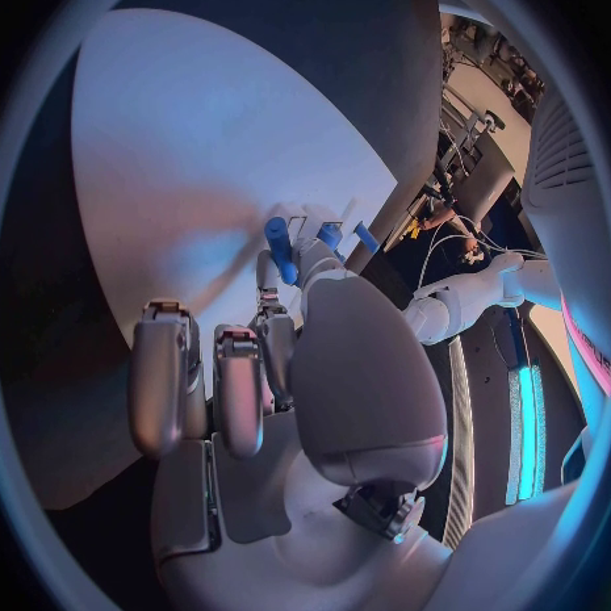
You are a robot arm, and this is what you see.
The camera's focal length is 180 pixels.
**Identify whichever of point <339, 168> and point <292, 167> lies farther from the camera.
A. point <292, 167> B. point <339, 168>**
B.

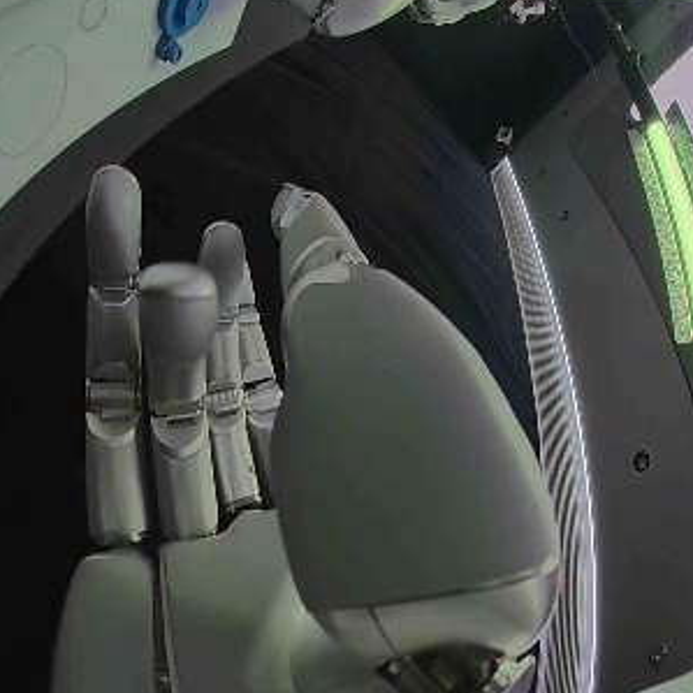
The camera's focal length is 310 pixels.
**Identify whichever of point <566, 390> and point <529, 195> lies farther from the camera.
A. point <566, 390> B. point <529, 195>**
B.

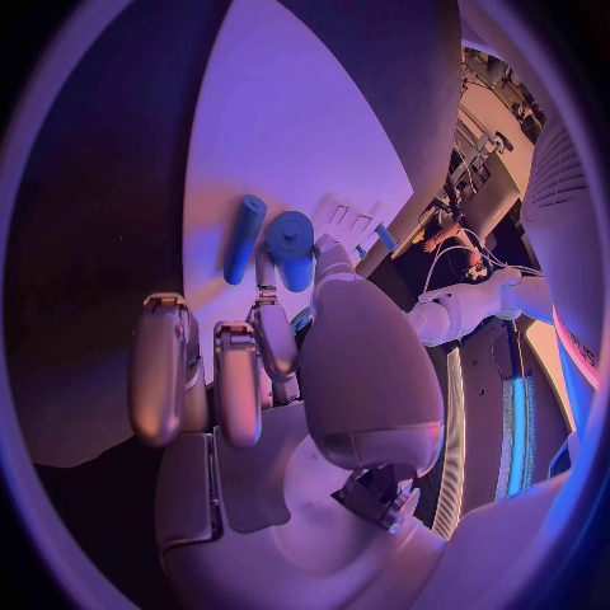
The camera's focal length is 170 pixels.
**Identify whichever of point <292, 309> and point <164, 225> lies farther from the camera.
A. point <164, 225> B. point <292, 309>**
B.

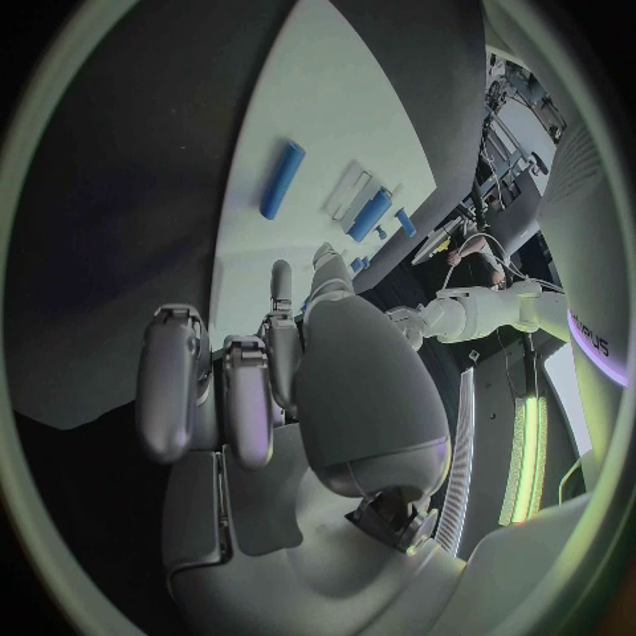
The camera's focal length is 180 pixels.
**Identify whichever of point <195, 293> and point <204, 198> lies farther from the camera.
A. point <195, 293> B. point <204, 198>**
A.

